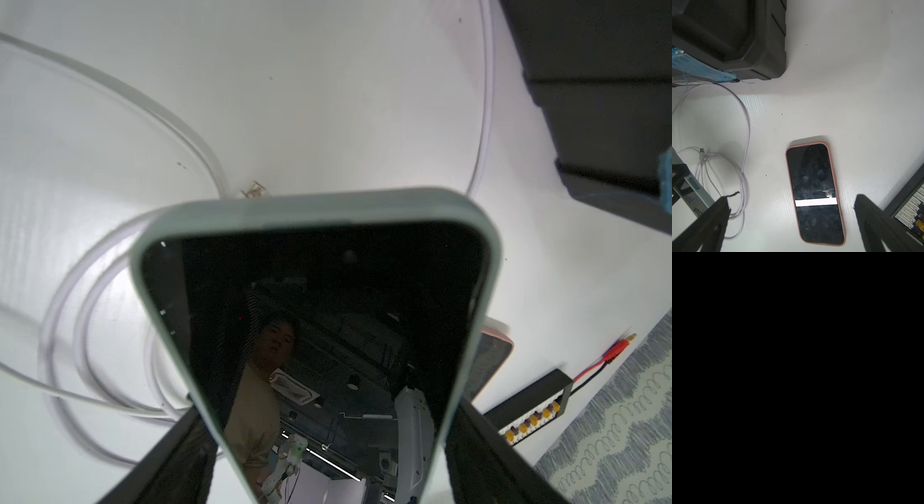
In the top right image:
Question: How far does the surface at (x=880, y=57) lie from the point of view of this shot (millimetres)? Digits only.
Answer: 204

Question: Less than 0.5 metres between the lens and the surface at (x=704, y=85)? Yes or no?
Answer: yes

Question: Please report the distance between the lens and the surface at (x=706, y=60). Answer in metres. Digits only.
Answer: 0.140

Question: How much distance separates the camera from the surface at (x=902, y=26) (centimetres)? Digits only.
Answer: 19.6

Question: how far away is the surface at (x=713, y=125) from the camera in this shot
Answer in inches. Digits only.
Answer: 11.9

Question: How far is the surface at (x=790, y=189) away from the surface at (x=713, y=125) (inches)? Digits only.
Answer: 8.2

